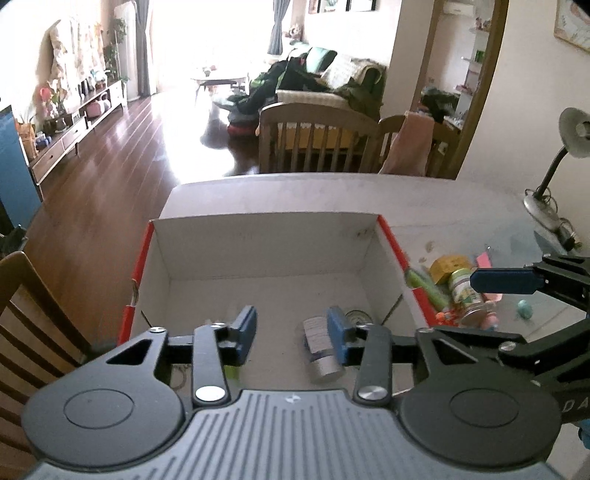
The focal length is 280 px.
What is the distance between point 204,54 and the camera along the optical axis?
11.403ft

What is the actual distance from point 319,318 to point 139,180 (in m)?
2.081

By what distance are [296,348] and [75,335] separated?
574 millimetres

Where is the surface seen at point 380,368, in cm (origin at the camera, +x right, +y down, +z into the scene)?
(2.6, 3.6, 7.3)

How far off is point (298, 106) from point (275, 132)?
3.195 ft

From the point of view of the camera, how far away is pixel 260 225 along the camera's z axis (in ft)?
1.024

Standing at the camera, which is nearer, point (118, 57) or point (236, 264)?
point (236, 264)

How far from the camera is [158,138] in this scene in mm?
2400

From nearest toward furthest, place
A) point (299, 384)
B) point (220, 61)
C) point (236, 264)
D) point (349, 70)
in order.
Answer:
point (299, 384)
point (236, 264)
point (349, 70)
point (220, 61)

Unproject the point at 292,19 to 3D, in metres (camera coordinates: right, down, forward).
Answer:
(0.007, -3.659, 3.338)

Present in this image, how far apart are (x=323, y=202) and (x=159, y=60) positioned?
4.668 m

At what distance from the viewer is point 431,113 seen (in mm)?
2948

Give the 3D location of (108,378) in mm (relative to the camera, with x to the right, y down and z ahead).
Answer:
(-50, 36, 56)

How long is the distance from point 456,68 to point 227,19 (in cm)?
369.4

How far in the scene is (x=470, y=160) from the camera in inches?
45.64

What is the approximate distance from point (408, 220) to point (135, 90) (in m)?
4.690

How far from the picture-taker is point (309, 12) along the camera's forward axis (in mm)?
3065

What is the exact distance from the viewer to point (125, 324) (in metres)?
0.192

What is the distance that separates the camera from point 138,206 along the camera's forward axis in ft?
5.423

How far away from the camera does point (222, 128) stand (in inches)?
101.76

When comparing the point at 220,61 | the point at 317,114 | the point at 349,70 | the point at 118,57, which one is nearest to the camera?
the point at 317,114

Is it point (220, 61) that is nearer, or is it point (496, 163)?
point (496, 163)

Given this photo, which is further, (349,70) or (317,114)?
(349,70)
